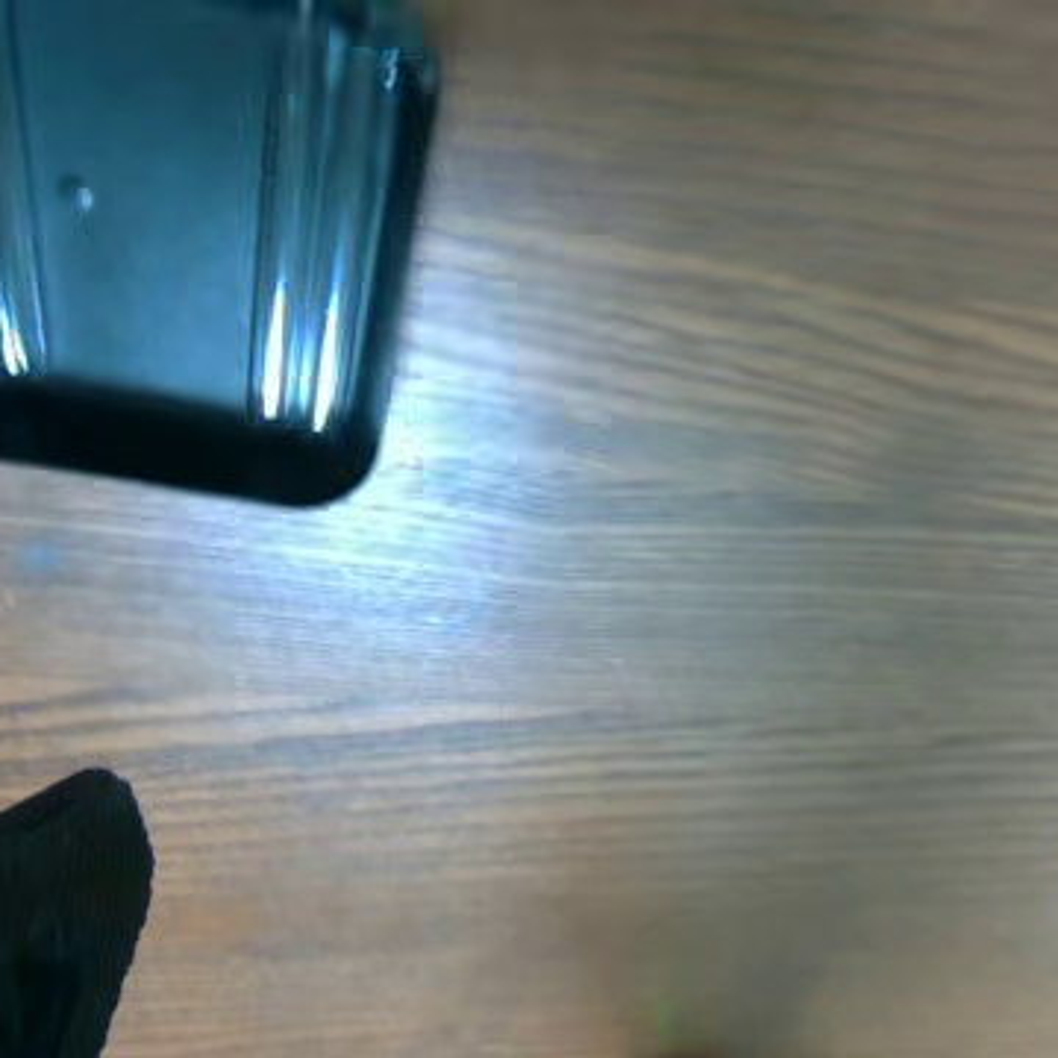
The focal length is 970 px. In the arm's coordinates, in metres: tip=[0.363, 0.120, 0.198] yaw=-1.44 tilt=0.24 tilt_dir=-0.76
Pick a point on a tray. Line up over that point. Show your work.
Tray: pixel (260, 442)
Where the gripper would land: (487, 402)
Offset right in the picture ≈ -0.069 m
Offset up in the picture ≈ -0.010 m
Picture right, in the arm's axes = (cos(yaw), sin(yaw)) = (cos(-1.44), sin(-1.44)) = (0.130, -0.991)
Picture up, in the arm's axes = (-sin(yaw), cos(yaw)) = (0.991, 0.130)
Move = offset right * picture right + offset up * picture up = -0.069 * (0.130, -0.991) + (-0.010) * (0.991, 0.130) = (-0.019, 0.067) m
Target = tip + move = (0.363, 0.120) + (-0.019, 0.067) = (0.344, 0.187) m
Length of the move = sqrt((-0.019)^2 + 0.067^2) = 0.070 m
Lined up already (within 0.02 m)? 0.070 >= 0.02, so no
